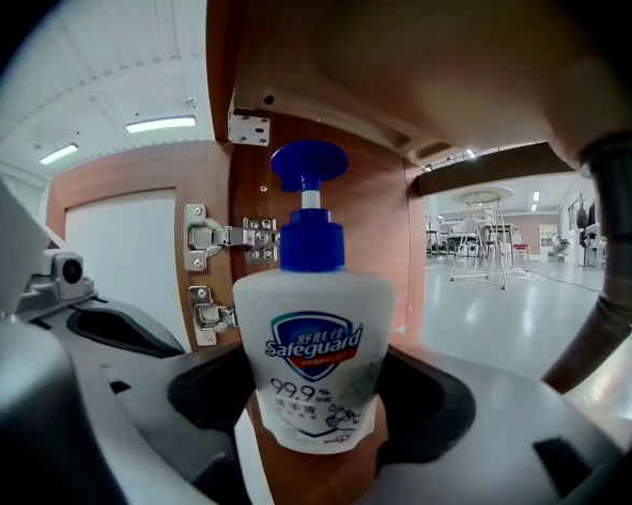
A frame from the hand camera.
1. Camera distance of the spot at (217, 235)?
5.3 inches
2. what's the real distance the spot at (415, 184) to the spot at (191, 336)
17.5 inches
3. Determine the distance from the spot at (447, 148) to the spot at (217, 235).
15.6 inches
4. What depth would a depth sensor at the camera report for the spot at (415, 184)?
11.9 inches
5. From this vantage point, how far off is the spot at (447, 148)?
9.1 inches
